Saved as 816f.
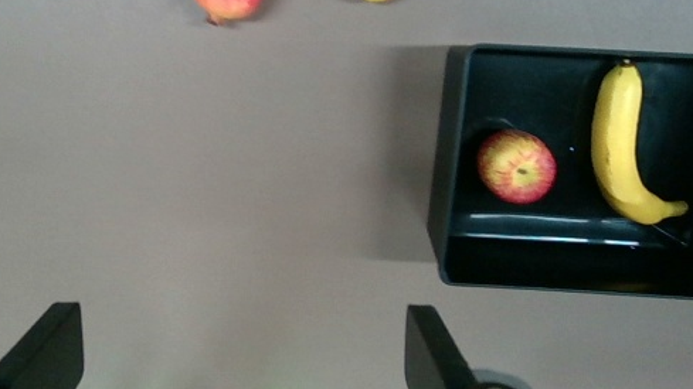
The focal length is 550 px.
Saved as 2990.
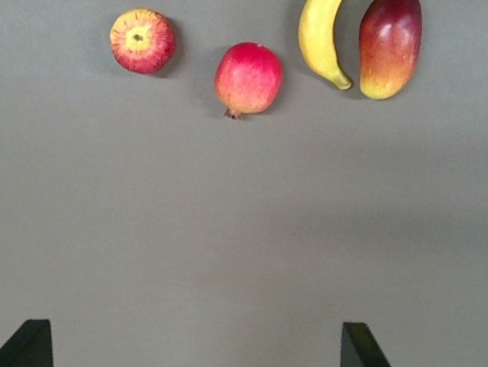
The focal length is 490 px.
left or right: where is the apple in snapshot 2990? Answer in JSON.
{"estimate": "left"}
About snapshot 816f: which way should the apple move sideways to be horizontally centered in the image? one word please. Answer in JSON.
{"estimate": "left"}
